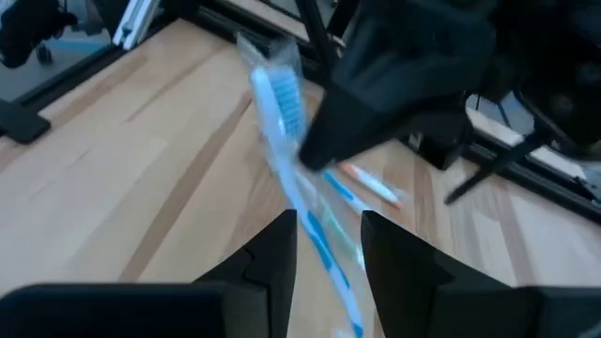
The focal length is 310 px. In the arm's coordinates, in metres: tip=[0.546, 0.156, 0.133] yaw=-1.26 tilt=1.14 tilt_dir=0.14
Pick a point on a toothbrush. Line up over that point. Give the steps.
Toothbrush: at (274, 109)
Where the gripper would land: (241, 330)
Error right in the image ≈ -0.028 m, after correcting for the viewing angle (in raw pixels, the point is right of the landing spot)
Error up in the image ≈ 0.030 m
Image right, in the arm's axes = (cos(yaw), sin(yaw)) = (cos(-1.26), sin(-1.26)) = (0.306, -0.952)
Image up, in the arm's axes = (-sin(yaw), cos(yaw)) = (0.952, 0.306)
Move = error right × image right + error up × image up = -0.028 × (0.306, -0.952) + 0.030 × (0.952, 0.306) = (0.020, 0.036) m
Target = tip + move = (0.546, 0.156) + (0.020, 0.036) = (0.566, 0.192) m
Distance to move = √(0.020² + 0.036²) = 0.041 m
Lined up to begin with (within 0.02 m)? 0.041 ≥ 0.02, so no
